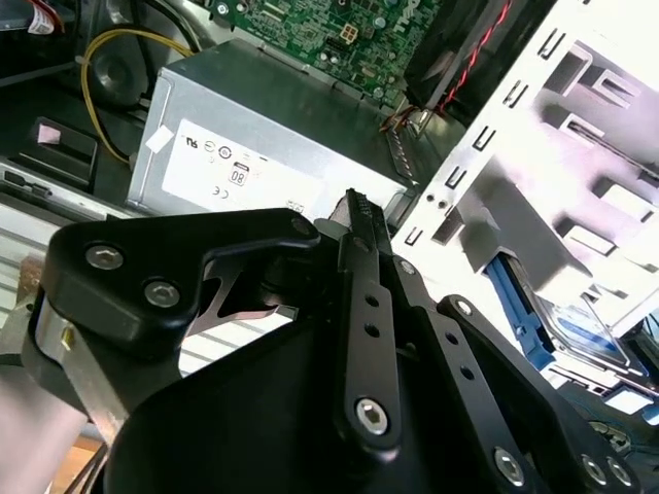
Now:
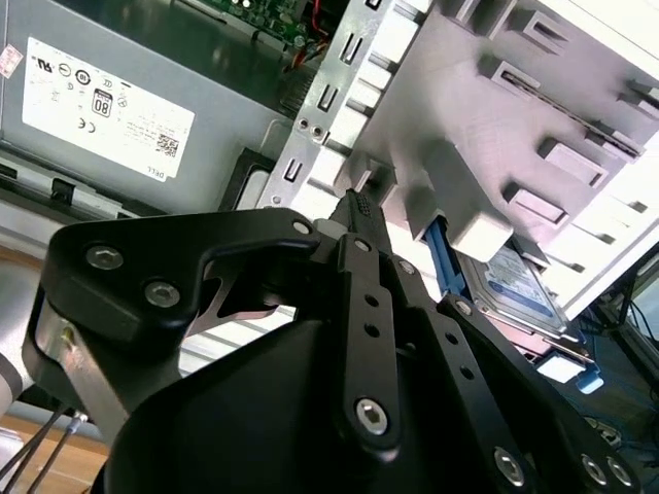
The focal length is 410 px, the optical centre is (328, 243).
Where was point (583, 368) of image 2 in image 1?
[650, 402]
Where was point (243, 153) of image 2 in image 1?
hidden
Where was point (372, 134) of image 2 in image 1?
hidden
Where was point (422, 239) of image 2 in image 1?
[483, 272]
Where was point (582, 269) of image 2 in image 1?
[625, 295]
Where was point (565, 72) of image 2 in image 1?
[625, 120]
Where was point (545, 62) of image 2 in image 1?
[606, 111]
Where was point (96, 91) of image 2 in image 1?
[235, 164]
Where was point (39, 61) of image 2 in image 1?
[187, 139]
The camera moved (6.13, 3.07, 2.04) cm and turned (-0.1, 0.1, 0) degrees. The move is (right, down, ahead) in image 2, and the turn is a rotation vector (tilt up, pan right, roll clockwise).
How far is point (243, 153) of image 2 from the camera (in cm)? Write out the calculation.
Same point in image 1: hidden, so can't triangulate
Estimated depth ≈ 19.8 cm
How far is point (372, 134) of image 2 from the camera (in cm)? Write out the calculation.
Same point in image 1: hidden, so can't triangulate
Estimated depth ≈ 34.9 cm
